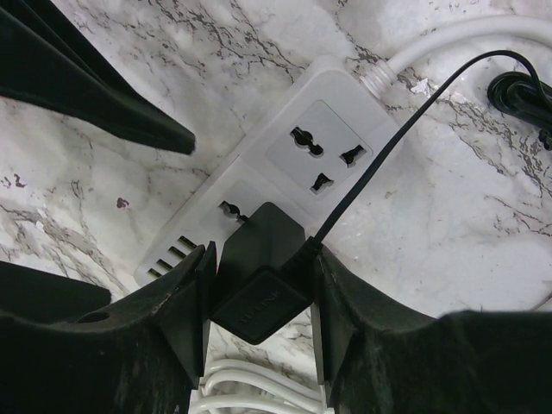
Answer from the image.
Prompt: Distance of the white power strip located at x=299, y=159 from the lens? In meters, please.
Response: Its depth is about 0.147 m.

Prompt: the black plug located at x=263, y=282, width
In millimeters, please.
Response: Close to 52 mm.

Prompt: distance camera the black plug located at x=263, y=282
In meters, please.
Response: 0.118 m from the camera.

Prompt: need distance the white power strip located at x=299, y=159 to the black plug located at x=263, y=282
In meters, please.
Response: I'd say 0.057 m.

